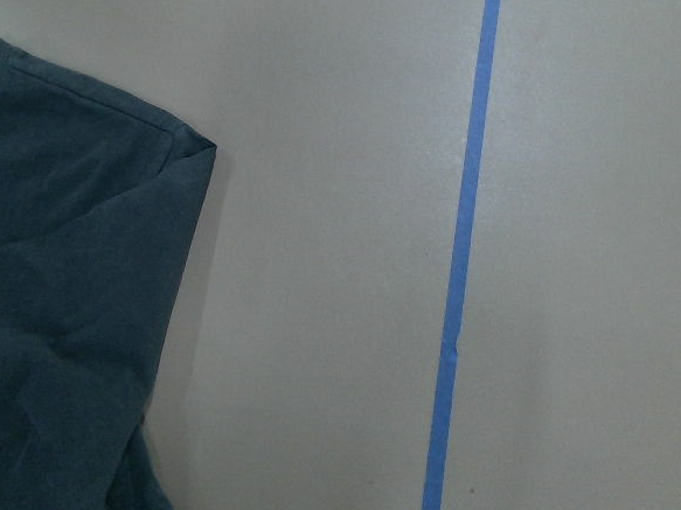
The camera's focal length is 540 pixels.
Seen from the camera, the point at column 213, row 466 lies at a depth of 30 cm.
Along the camera's viewing axis, the point at column 297, row 237 is 33 cm out.
From where the picture was taken, the point at column 532, row 302 is about 32 cm away.
The point at column 74, row 363 appears at a camera distance of 31 cm.
